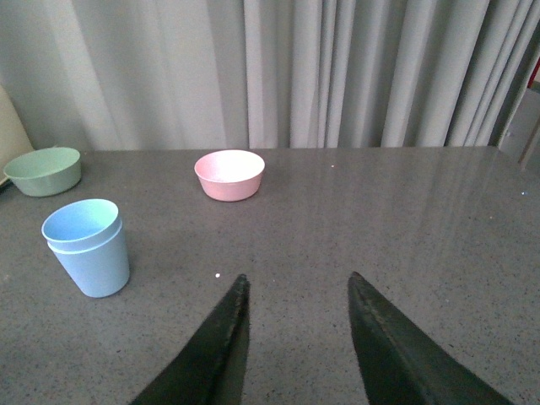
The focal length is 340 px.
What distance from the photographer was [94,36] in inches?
23.92

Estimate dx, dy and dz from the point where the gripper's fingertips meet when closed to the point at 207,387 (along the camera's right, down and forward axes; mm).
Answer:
(-19, 9, -42)

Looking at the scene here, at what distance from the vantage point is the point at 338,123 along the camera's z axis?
2.347 ft

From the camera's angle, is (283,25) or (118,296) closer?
(118,296)

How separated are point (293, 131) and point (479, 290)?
0.475 metres

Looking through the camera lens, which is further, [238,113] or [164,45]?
[238,113]

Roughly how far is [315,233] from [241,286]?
0.409 m

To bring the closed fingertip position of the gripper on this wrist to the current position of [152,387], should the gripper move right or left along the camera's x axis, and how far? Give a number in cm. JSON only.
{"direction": "left", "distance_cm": 2.9}

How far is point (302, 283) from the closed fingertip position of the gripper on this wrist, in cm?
32.0

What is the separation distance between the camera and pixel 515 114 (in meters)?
0.699

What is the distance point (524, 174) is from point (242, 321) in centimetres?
76.6

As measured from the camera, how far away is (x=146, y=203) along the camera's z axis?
55.8 centimetres

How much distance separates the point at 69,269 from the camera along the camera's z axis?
0.357m

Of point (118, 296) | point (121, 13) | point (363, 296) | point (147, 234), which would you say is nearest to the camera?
point (363, 296)

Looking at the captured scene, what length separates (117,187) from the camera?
0.602 m

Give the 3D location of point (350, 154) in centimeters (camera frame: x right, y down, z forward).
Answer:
(17.2, -11.1, 72.3)

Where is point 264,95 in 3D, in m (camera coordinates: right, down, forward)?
(-0.012, -0.223, 0.677)

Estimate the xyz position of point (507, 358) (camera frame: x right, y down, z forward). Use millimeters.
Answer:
(234, 150, 328)

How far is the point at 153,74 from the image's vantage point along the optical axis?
67.2 cm

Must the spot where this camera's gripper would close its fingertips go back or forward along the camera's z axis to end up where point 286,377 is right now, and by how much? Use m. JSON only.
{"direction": "forward", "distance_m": 0.211}

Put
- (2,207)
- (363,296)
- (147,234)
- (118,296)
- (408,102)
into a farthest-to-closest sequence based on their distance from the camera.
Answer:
(408,102), (2,207), (147,234), (118,296), (363,296)

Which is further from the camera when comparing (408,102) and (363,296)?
(408,102)

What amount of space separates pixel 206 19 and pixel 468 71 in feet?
1.698

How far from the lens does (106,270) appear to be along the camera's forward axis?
1.217 ft

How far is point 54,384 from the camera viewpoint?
30.6cm

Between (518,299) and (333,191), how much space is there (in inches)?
11.82

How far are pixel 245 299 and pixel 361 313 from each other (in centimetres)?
3.0
